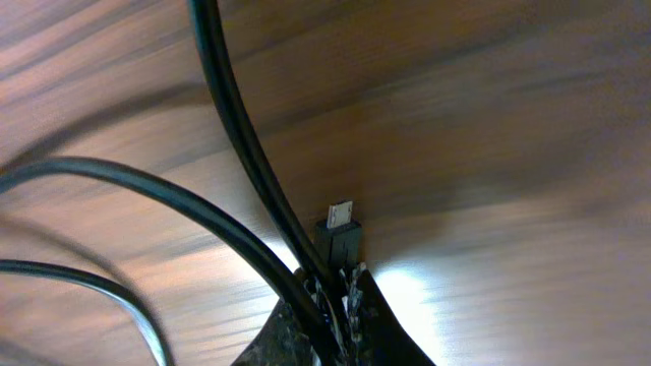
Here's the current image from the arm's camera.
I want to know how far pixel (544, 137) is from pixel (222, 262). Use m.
The segment joining pixel (544, 137) and pixel (222, 262) has a length of 0.094 m.
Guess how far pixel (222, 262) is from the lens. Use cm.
Looking through the camera, pixel (222, 262) is about 10.2 cm away.
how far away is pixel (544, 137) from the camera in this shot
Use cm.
Looking through the camera, pixel (544, 137) is about 7.5 cm away.
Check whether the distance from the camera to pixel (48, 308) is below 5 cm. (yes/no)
No.
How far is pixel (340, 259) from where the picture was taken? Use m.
Pixel (340, 259) appears at a camera distance of 0.090 m.
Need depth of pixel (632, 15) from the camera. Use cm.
The distance from the camera to pixel (632, 15) is 6.4 cm.
